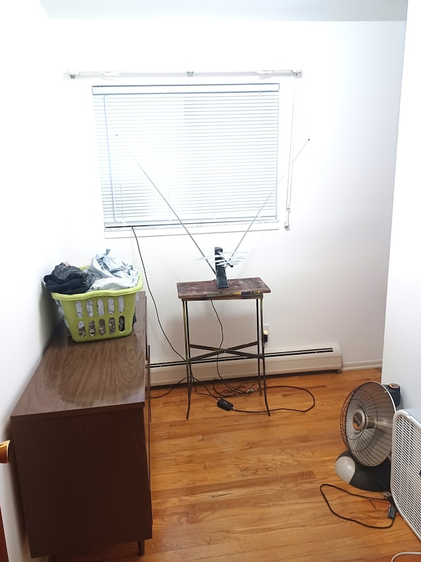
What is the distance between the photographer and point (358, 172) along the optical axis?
8.77 ft

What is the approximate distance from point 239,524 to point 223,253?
149 cm

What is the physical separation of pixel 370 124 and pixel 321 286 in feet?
3.75

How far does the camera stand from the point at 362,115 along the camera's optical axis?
102 inches

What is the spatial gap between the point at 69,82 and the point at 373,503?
8.99 ft

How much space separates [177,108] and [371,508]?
2.39 meters

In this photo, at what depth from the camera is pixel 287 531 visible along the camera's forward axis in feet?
5.20

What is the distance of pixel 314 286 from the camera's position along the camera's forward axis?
2797 millimetres

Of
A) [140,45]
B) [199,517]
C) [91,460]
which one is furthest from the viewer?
[140,45]

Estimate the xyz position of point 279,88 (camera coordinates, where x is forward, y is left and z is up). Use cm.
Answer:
(250, -44, 124)

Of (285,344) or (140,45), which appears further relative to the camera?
(285,344)

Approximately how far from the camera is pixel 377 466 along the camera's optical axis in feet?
5.93

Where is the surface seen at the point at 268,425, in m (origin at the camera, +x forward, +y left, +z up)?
(2.27, -0.34, -0.85)

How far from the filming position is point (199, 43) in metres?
2.37

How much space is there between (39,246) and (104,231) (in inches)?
32.0

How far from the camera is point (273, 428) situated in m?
2.24

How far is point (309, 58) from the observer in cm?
247

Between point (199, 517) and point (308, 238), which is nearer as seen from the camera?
point (199, 517)

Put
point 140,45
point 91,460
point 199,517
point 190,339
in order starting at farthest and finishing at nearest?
point 190,339 → point 140,45 → point 199,517 → point 91,460

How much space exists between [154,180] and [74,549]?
1973mm

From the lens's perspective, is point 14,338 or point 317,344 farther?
point 317,344

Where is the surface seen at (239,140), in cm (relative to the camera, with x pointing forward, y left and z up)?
(255, -19, 93)

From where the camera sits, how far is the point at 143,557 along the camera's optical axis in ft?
4.89
